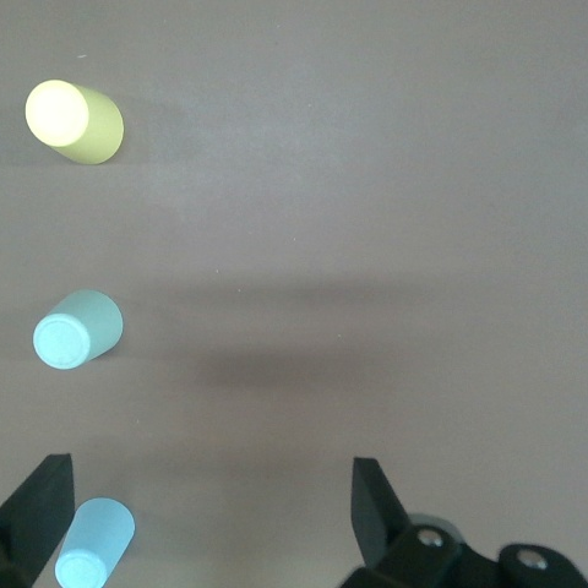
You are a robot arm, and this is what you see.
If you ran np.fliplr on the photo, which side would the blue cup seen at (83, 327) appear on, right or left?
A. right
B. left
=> A
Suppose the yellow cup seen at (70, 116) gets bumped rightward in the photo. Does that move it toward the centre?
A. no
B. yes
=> B
